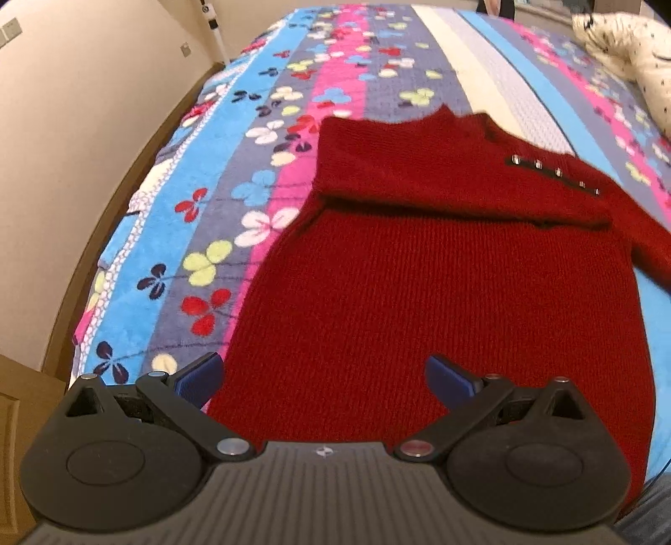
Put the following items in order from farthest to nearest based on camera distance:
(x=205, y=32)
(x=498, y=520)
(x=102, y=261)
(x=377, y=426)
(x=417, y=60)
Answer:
(x=205, y=32)
(x=417, y=60)
(x=102, y=261)
(x=377, y=426)
(x=498, y=520)

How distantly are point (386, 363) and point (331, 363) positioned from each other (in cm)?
5.1

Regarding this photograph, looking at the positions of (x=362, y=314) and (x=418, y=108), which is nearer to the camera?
(x=362, y=314)

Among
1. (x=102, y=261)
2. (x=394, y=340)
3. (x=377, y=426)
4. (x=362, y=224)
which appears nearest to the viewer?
(x=377, y=426)

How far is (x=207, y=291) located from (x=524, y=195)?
0.417 m

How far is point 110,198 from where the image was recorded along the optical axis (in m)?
1.158

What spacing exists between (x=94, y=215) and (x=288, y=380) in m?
1.328

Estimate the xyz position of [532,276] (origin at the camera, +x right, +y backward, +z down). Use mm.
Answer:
(232, -297, -5)

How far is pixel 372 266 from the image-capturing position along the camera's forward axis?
1.081 ft

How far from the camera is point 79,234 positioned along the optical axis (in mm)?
1008

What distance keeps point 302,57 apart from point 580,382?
35.33 inches

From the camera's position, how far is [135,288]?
14.51 inches

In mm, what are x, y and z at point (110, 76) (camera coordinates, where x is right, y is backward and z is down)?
(-1010, -954, -954)

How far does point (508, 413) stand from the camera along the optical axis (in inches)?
3.20

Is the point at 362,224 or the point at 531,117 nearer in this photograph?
the point at 362,224

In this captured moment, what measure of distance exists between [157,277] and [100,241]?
3.614 feet

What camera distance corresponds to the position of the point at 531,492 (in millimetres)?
39

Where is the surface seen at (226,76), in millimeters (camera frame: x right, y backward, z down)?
(-268, -672, -545)

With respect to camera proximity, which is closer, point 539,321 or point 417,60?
point 539,321

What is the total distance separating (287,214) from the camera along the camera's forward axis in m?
0.397

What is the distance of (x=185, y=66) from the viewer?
1467 millimetres

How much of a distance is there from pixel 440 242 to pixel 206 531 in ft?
1.122

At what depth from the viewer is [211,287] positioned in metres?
0.354
